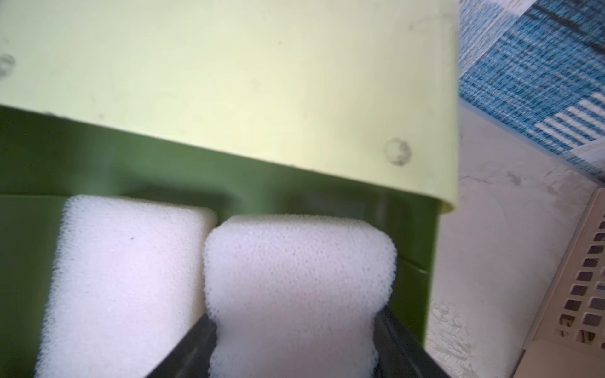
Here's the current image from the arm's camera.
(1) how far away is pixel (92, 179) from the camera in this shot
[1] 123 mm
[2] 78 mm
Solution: [1]
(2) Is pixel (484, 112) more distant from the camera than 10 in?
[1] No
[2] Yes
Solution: [2]
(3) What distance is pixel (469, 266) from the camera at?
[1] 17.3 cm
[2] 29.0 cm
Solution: [2]
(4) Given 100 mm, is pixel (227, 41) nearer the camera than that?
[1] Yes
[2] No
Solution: [1]
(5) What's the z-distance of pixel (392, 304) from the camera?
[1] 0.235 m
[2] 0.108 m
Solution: [2]
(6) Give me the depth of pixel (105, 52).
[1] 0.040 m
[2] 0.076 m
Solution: [2]
